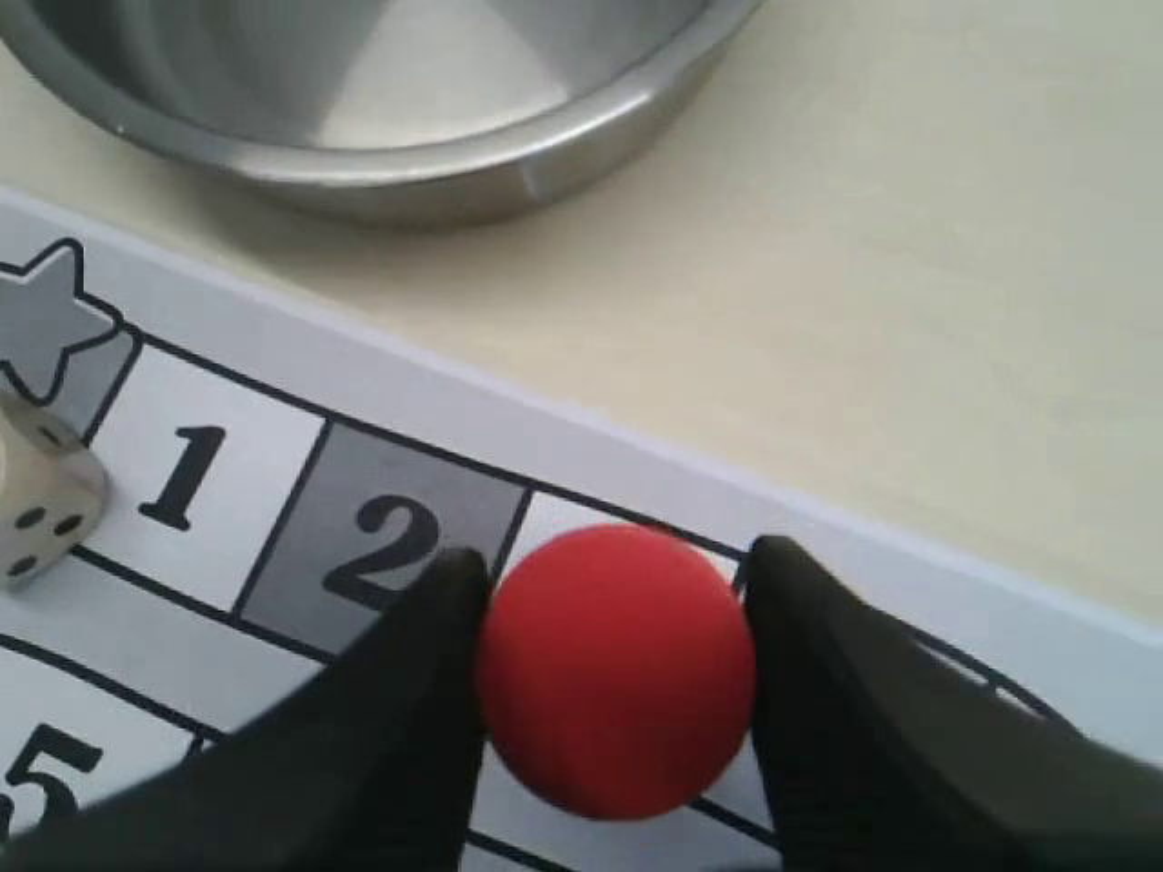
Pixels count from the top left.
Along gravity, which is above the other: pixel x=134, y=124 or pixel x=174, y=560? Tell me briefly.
It's pixel x=134, y=124.
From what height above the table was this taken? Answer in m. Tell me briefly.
It's 0.183 m up.
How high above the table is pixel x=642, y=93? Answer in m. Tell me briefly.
It's 0.046 m up.
